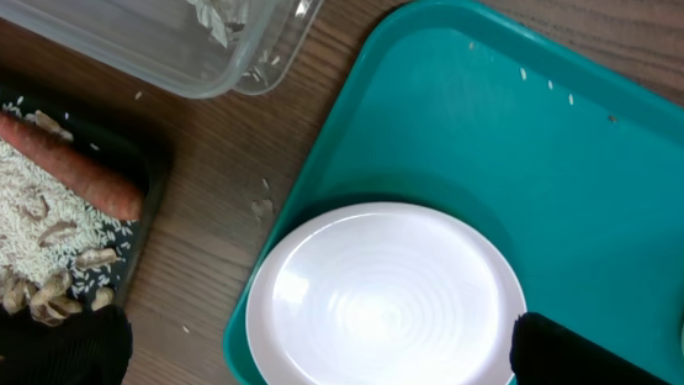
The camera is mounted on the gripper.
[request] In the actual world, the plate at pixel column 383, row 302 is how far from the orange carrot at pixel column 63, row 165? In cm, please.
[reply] 23.4 centimeters.
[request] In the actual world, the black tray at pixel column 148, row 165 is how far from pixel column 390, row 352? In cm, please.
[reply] 21.5 centimeters.
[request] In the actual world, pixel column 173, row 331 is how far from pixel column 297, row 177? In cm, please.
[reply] 16.3 centimeters.
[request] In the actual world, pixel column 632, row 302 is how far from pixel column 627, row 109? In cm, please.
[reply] 13.4 centimeters.
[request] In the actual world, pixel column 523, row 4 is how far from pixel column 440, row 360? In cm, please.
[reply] 24.5 centimeters.
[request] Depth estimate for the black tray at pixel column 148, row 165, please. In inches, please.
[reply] 9.8 inches.
